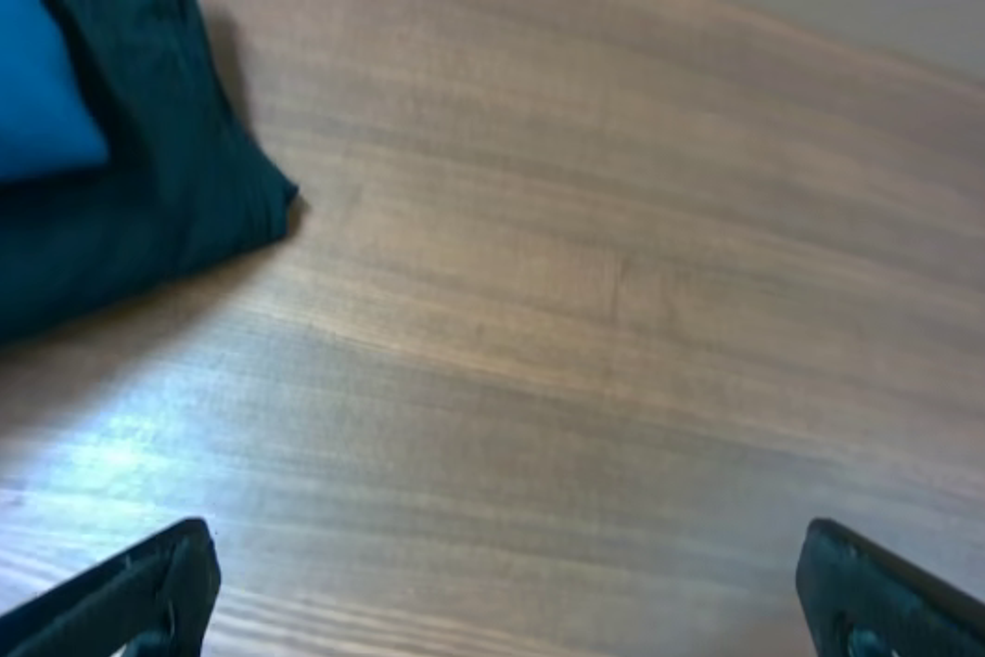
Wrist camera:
fingertip-to-black fabric seen at (x=49, y=247) lateral offset (cm; use signs: + is right): -19
forward gap from the gripper tips along the approach axis to the black fabric seen at (x=49, y=247) (cm): 16
